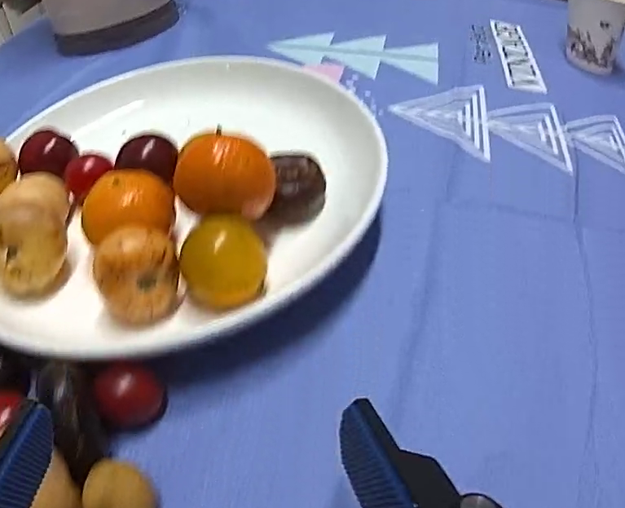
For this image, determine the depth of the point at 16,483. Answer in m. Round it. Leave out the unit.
0.08
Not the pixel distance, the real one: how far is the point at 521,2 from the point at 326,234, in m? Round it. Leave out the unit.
0.52
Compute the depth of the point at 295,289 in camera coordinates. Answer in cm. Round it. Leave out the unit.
19
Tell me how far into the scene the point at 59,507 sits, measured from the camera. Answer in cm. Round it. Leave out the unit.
14
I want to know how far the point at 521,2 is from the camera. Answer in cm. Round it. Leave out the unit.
55
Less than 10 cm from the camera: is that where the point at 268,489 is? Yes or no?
No.
